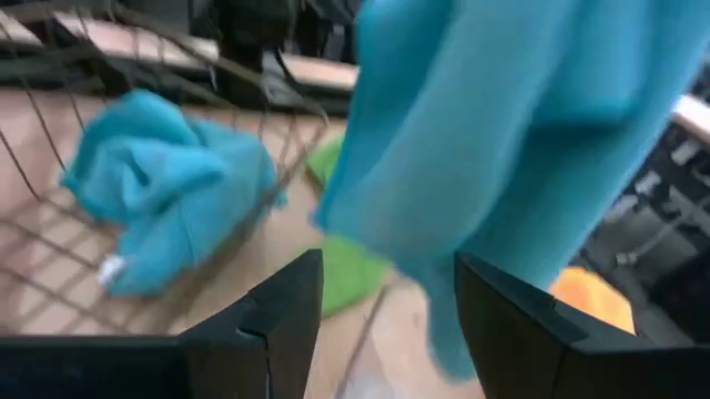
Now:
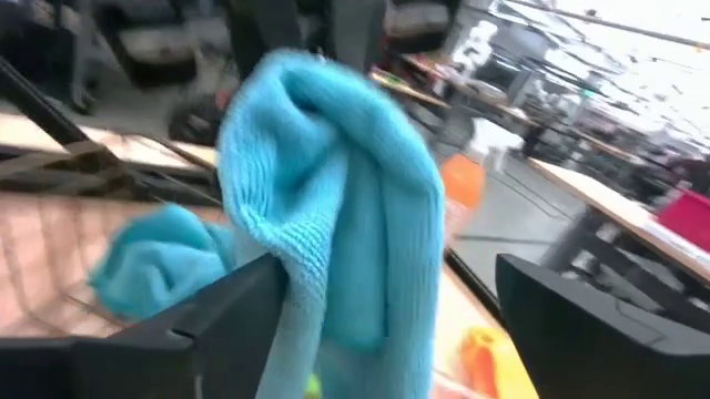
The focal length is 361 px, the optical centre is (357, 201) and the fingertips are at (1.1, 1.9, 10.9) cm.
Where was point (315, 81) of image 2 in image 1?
out of view
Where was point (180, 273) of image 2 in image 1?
[152, 171]
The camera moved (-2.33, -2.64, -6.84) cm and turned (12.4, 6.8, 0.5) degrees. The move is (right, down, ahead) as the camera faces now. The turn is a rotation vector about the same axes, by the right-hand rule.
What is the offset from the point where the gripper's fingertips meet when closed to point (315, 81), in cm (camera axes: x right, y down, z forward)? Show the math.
Match in image 1: out of view, so can't triangulate
Depth by eye ≈ 10.9 cm
Right of the camera = (x - centre x) · depth / focal length = (315 - 357) · 10.9 / 361 = -1.3 cm
Down from the camera = (y - centre y) · depth / focal length = (81 - 201) · 10.9 / 361 = -3.6 cm
Offset = (right, down, depth) - fingertips = (-1.3, -3.6, 10.9) - (1.1, 1.9, 10.9) = (-2.4, -5.5, 0.0) cm
Between the fingers? no
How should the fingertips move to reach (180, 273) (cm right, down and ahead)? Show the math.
Match in image 1: (152, 171)
Lens distortion: small
Without the rotation = (152, 171) rotated by (-12.4, -6.8, -0.5) degrees = (89, 252)
Shift in x = 89 - 180 = -91 px
Pixels from centre = 89 - 357 = -268 px
Depth = (focal length · move right - pixels from centre · move ahead) / shift = (361 · (-2.33) - (-268) · (-6.84)) / (-91) = (-841.13 - 1833.12) / (-91) = -2674.25 / (-91) = 29.4 cm
Right of the camera ≈ -14.6 cm
Down from the camera ≈ 5.9 cm
Offset = (right, down, depth) - fingertips = (-14.6, 5.9, 29.4) - (1.1, 1.9, 10.9) = (-15.7, 4.0, 18.5) cm
Between the fingers? no
